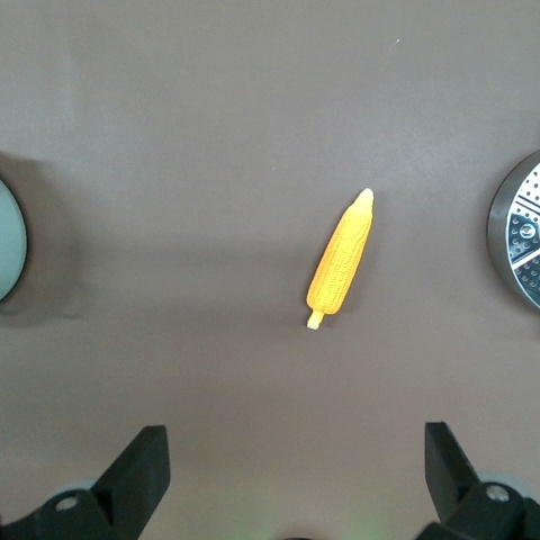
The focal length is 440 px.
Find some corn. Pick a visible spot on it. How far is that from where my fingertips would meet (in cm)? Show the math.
Where the fingertips would meet: pixel (298, 430), depth: about 16.4 cm
Corn: pixel (338, 264), depth: about 58.9 cm
Forward = object depth - fingertip depth = 58.9 - 16.4 = 42.5 cm
Right of the fingertips: about 2.6 cm
Down from the fingertips: about -6.9 cm
Straight-line distance = sqrt(forward^2 + right^2 + down^2) = sqrt(42.5^2 + 2.6^2 + (-6.9)^2) = 43.1 cm
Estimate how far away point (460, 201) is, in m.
0.599
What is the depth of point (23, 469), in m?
0.720
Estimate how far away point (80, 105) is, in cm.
60.7
